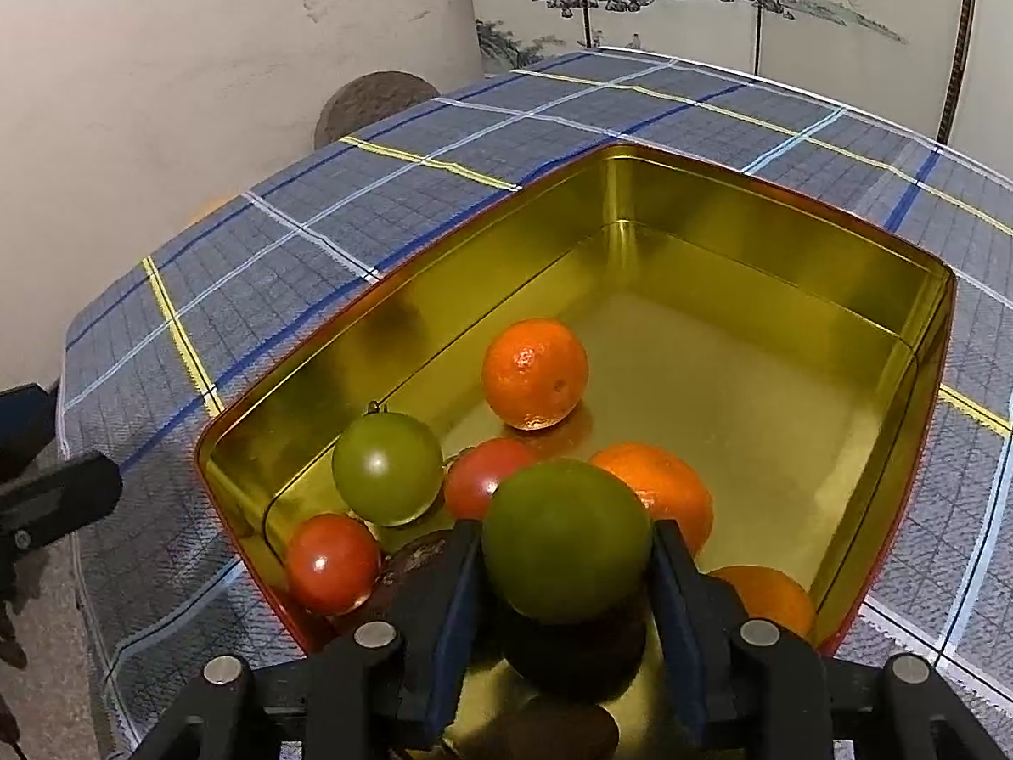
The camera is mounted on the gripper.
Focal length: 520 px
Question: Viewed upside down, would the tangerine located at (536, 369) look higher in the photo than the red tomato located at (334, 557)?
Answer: No.

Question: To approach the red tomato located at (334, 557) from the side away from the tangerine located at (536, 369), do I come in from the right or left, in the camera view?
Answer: Left.

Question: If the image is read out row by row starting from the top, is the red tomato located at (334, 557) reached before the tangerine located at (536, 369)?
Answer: No.

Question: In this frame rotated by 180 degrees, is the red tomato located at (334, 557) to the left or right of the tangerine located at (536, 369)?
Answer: Right.

